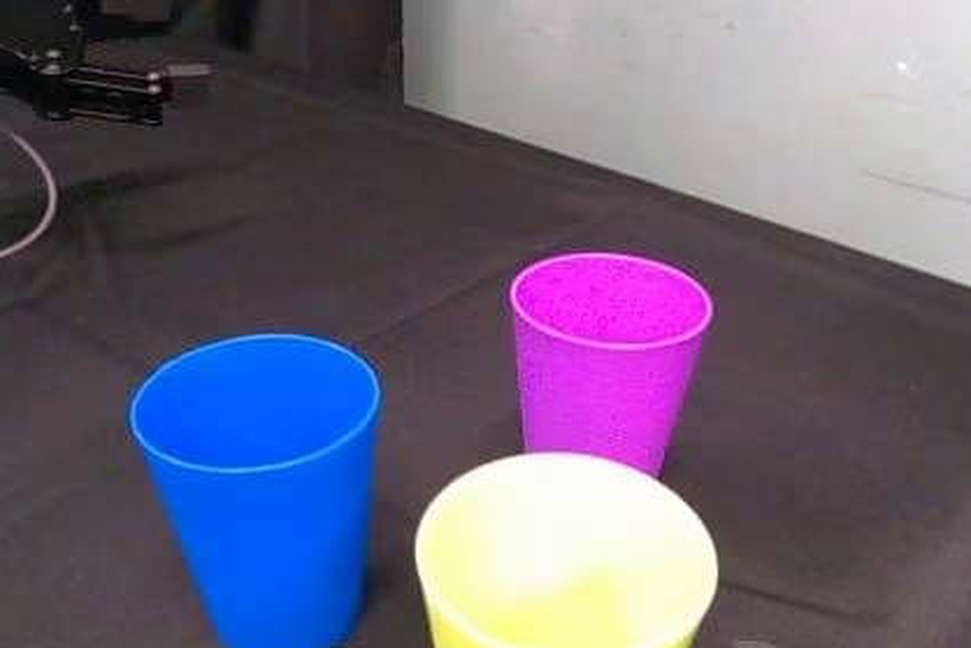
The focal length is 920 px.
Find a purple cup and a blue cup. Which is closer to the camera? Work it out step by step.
Purple cup: at (609, 326), depth ≈ 33.3 cm
Blue cup: at (254, 428), depth ≈ 27.9 cm
Comparison: 27.9 < 33.3
Answer: blue cup
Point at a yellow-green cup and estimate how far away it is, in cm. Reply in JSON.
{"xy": [563, 567], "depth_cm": 22.9}
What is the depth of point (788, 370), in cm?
40.9
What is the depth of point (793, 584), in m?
0.301
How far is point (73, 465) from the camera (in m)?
0.343
